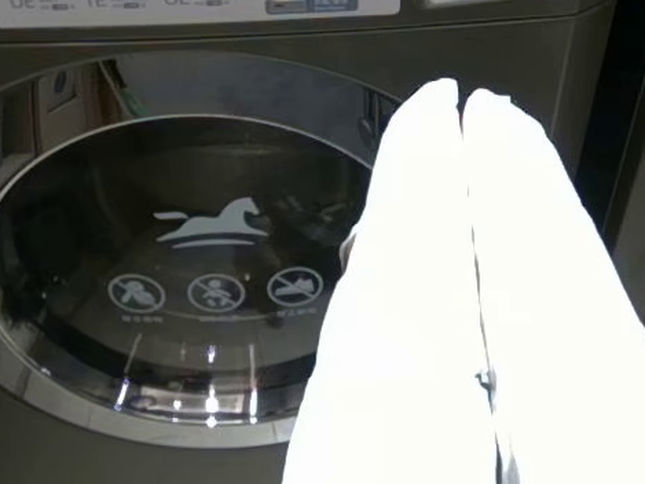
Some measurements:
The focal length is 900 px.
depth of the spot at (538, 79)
69 cm
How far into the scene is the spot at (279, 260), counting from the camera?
85 cm
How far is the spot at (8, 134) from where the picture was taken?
71 cm
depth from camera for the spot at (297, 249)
84 cm
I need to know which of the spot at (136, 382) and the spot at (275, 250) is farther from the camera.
the spot at (136, 382)
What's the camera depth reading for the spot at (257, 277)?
86 cm
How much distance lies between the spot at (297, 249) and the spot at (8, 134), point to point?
27 cm
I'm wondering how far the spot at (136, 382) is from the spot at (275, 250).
24 cm
